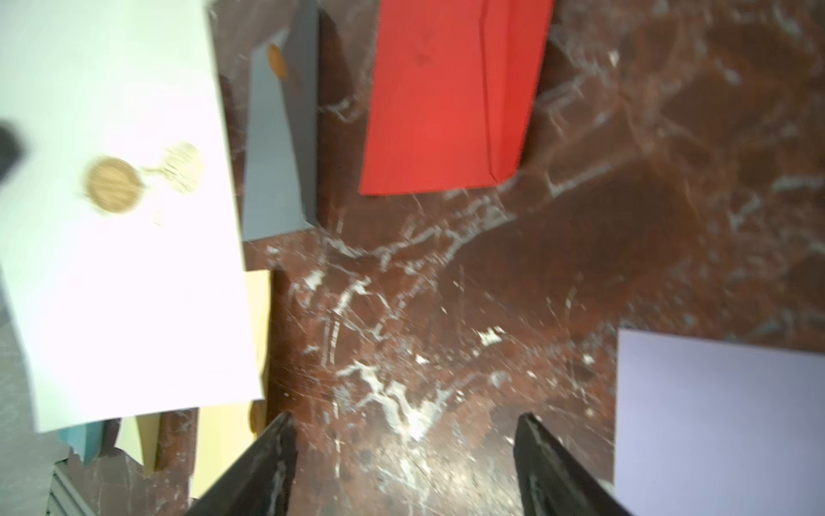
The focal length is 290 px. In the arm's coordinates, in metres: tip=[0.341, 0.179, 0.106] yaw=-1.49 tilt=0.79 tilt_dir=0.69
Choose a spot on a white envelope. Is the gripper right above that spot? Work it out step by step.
White envelope: pixel (125, 267)
Spot straight below the gripper: (484, 371)
Offset right in the image ≈ -0.142 m
Offset up in the image ≈ 0.053 m
Image right, in the arm's axes = (cos(yaw), sin(yaw)) = (cos(-1.49), sin(-1.49)) = (0.081, -0.997)
Image up, in the arm's axes = (-sin(yaw), cos(yaw)) = (0.997, 0.081)
Move = offset right × image right + offset up × image up = -0.142 × (0.081, -0.997) + 0.053 × (0.997, 0.081) = (0.041, 0.146) m
New position = tip + move = (0.341, 0.179) + (0.041, 0.146) = (0.382, 0.325) m
Distance to move = √(0.041² + 0.146²) = 0.152 m
Lined up (within 0.02 m)? 0.152 ≥ 0.02, so no
